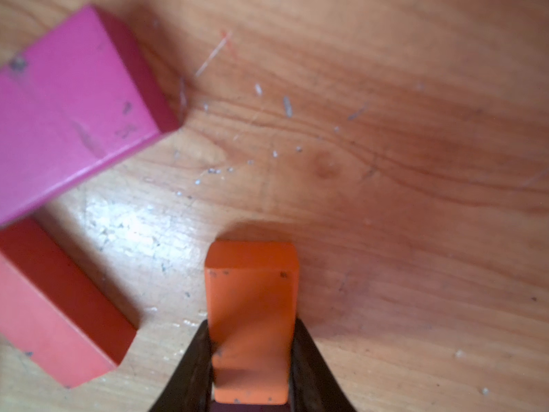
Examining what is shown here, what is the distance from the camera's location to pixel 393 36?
0.209ft

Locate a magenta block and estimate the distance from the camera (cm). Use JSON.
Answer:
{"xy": [36, 117], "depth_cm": 5.3}

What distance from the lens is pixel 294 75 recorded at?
2.58 inches

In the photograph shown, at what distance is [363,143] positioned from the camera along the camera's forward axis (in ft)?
0.240

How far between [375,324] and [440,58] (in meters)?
0.089

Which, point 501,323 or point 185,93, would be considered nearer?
point 185,93

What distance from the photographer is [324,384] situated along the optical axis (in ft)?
0.214

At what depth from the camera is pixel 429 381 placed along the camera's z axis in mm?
113

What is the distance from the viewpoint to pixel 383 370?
110 millimetres

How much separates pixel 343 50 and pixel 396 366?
11.9cm

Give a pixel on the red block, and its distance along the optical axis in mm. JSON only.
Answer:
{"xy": [30, 313], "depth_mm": 74}

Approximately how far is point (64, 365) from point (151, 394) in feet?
0.154

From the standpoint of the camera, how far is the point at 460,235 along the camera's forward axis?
0.283 ft

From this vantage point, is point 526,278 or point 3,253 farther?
point 526,278

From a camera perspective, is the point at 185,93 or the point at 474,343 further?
the point at 474,343

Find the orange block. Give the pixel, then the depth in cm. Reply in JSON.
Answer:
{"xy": [250, 302], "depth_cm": 7.6}

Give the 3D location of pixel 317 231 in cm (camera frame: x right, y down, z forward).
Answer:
(1.5, 0.8, 8.3)

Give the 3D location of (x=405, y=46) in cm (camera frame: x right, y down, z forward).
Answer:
(3.5, -4.0, 6.5)

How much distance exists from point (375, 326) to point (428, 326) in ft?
0.068

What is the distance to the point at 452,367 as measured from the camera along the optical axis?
110 millimetres
